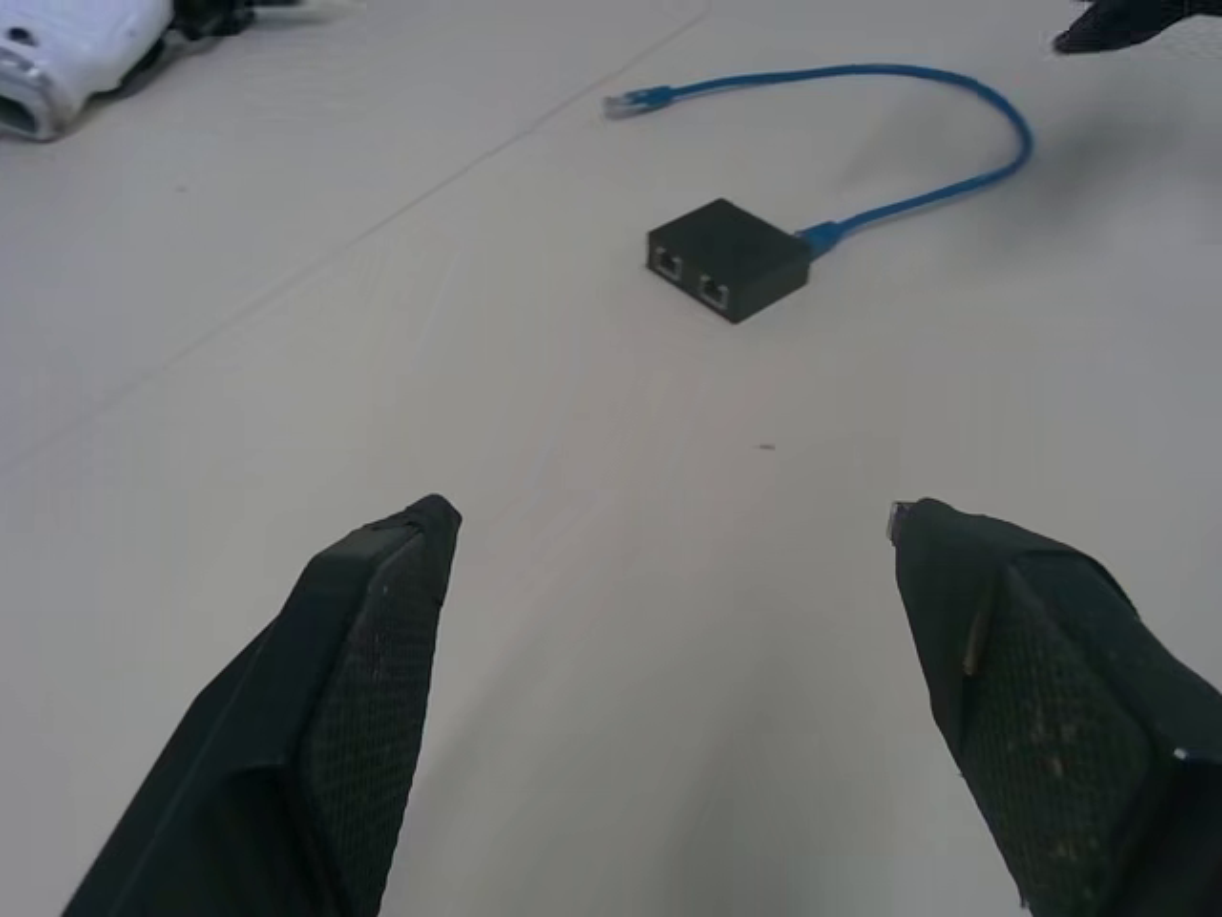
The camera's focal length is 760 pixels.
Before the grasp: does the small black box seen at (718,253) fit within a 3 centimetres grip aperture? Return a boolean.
False
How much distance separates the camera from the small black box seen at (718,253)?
About 30.2 centimetres
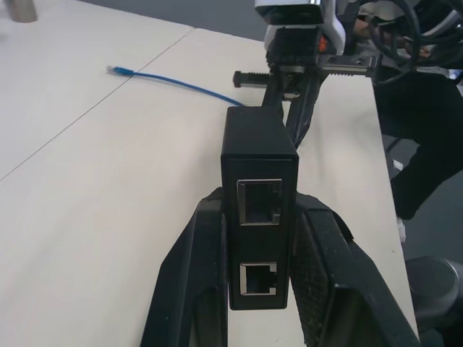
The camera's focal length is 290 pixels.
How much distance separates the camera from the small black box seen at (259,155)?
About 7.4 centimetres
